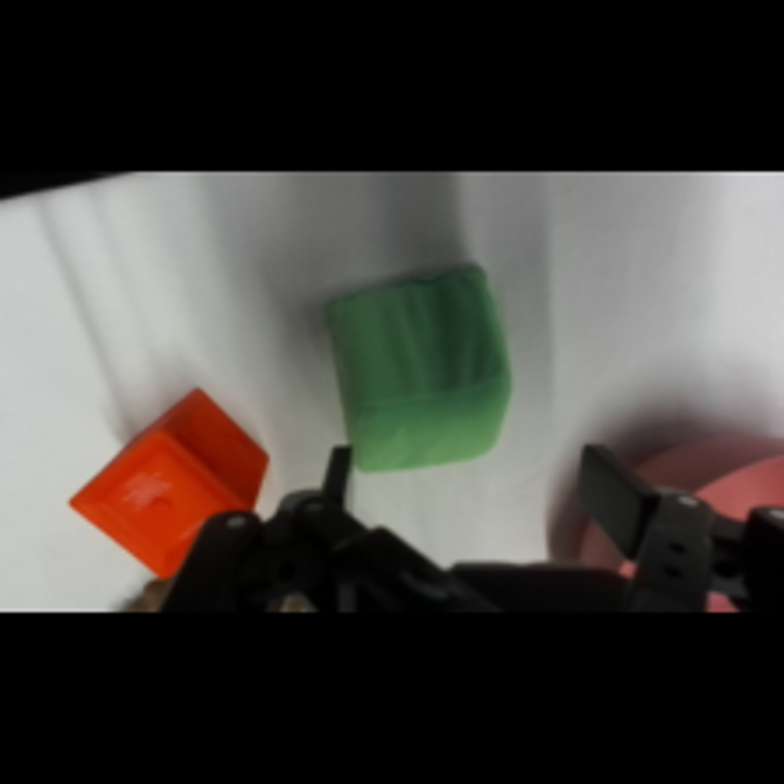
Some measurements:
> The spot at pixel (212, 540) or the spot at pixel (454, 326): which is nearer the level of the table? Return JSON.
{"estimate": "spot at pixel (454, 326)"}
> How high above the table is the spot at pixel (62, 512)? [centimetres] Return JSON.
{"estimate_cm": 0.0}
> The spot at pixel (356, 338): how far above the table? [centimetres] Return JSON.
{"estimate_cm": 2.8}
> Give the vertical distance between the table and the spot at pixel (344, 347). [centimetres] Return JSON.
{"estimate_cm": 2.8}
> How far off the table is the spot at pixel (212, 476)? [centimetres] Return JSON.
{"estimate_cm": 4.8}
